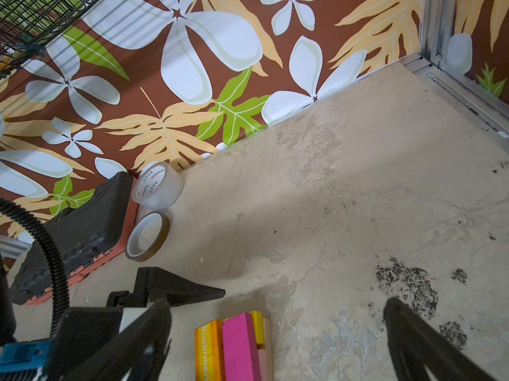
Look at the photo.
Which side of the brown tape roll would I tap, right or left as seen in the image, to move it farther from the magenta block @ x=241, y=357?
Right.
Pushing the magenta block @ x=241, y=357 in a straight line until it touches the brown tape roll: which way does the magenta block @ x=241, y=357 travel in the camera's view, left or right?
Left.
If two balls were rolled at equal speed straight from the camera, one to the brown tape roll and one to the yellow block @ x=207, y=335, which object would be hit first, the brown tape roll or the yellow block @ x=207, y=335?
The yellow block.
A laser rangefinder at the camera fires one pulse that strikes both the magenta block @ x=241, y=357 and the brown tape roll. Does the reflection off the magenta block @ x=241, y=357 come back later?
No.
